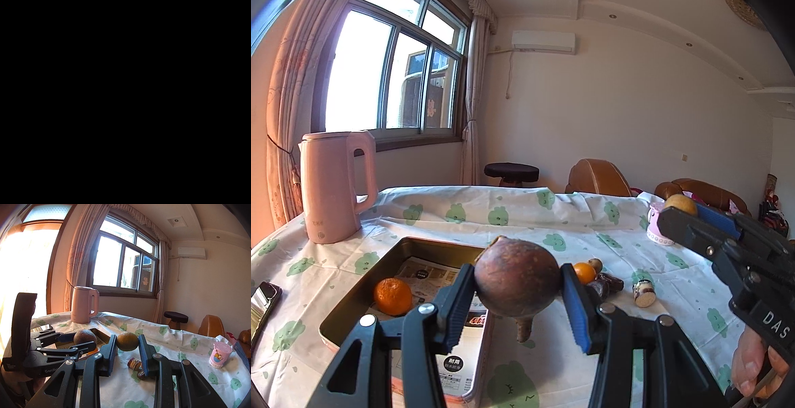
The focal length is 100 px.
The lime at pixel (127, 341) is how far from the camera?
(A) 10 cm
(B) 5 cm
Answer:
A
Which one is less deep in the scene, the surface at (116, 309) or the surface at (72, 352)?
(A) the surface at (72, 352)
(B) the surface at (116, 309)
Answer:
A
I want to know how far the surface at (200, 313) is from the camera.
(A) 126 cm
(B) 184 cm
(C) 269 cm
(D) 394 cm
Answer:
B
